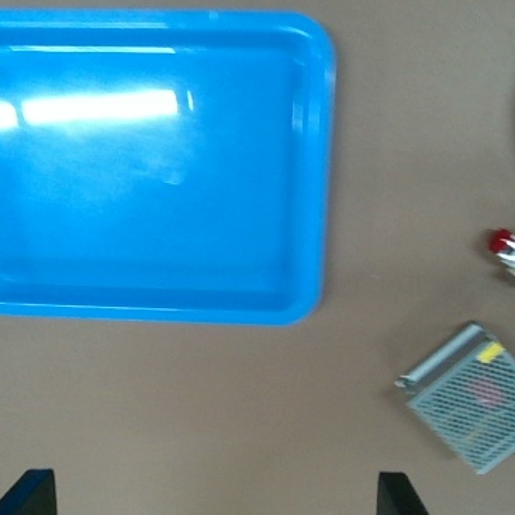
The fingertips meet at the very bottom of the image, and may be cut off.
1. The blue tray near (138, 152) within 0.92 metres of the fingers' ends?
A. No
B. Yes
B
